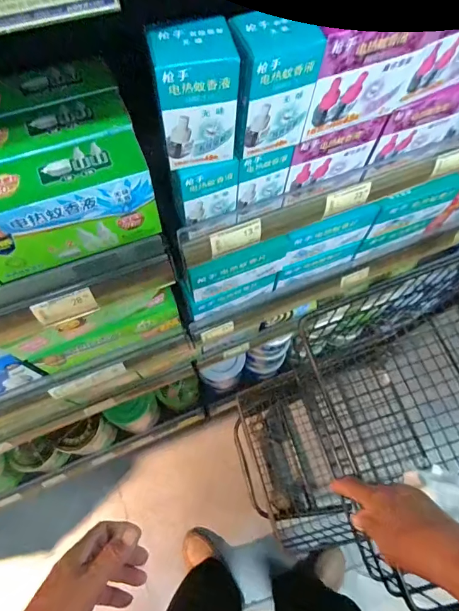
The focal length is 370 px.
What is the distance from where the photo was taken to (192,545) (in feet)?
3.62

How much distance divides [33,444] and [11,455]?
0.188 ft

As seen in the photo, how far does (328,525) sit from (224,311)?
26.05 inches

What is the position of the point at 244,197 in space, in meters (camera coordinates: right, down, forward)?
(0.016, -0.120, 0.412)

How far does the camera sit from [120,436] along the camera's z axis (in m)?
1.14

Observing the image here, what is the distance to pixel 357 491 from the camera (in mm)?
411

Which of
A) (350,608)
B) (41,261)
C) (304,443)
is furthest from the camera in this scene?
(304,443)

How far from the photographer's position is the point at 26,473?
1038mm

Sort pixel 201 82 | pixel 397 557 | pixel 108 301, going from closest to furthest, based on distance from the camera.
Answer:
pixel 201 82, pixel 397 557, pixel 108 301

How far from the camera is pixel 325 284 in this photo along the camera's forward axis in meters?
0.75

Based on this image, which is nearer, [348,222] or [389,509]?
[389,509]

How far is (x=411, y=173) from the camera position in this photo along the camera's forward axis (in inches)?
19.71

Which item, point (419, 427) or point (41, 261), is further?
point (419, 427)

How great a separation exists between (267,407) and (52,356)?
28.91 inches

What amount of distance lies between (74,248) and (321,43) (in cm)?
29.6

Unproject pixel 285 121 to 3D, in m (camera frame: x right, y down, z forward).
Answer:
(0.049, -0.164, 0.329)

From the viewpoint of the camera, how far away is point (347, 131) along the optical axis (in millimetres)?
387

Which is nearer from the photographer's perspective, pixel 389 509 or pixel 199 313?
pixel 389 509

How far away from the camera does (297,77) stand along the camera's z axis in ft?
0.96

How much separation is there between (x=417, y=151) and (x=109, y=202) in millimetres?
386

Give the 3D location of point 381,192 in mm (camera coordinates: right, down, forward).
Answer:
(206, -154, 504)

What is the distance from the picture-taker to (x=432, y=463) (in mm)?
605

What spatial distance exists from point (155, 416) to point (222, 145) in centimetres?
95.3
